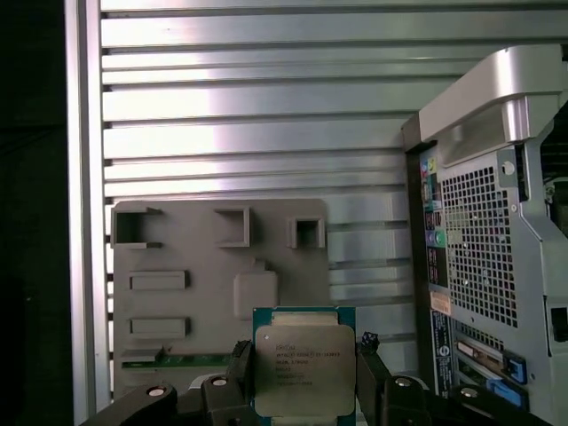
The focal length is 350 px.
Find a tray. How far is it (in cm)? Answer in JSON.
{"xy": [203, 257], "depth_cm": 35.9}
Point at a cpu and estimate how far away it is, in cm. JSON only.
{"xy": [303, 364], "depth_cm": 14.7}
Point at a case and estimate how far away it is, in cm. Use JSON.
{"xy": [479, 231], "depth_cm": 26.6}
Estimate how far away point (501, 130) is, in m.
0.23
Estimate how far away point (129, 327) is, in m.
0.34
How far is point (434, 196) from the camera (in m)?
0.33
